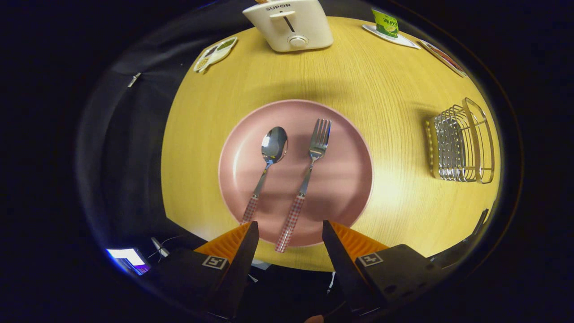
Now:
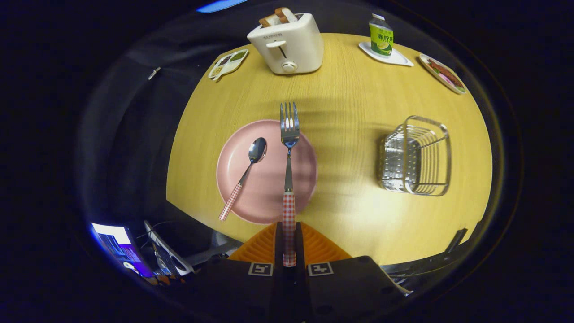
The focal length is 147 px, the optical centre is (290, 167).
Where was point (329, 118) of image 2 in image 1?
[363, 98]
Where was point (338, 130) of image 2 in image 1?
[378, 111]
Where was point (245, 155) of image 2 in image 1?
[256, 151]
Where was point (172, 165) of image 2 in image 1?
[165, 177]
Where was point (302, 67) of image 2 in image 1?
[313, 41]
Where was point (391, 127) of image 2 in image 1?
[430, 107]
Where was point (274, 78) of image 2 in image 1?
[278, 57]
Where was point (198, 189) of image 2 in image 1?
[200, 204]
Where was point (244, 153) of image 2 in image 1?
[255, 149]
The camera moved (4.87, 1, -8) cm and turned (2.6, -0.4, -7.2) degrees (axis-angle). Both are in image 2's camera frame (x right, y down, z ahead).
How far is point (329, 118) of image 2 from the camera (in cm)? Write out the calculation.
Match in image 1: (363, 98)
Lens distortion: too large to triangulate
Estimated depth: about 25.7 cm
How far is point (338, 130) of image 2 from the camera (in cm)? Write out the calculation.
Match in image 1: (378, 111)
Lens distortion: too large to triangulate
Estimated depth: about 24.9 cm
